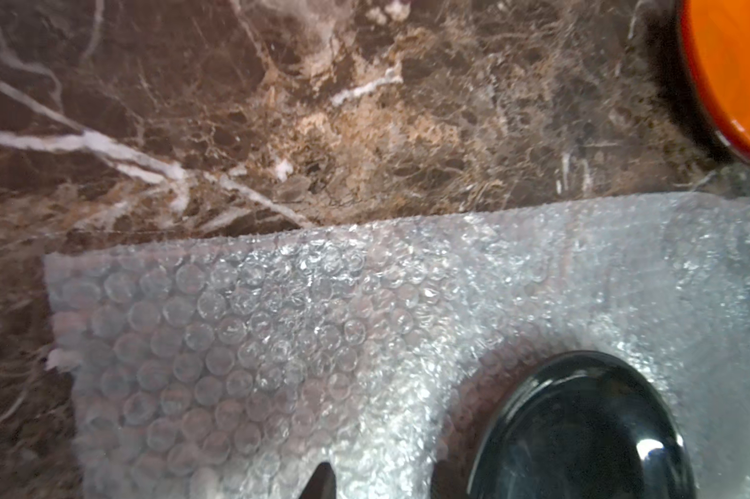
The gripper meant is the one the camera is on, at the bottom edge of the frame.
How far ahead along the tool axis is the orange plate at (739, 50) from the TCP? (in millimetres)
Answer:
I'd say 274 millimetres.
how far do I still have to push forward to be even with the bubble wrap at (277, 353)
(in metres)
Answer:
0.049 metres.
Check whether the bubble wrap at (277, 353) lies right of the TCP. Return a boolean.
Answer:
False
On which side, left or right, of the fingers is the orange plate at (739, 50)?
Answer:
Hmm, right.
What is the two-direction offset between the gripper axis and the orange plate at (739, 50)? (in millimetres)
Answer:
It's 302 millimetres right and 128 millimetres up in the gripper's frame.
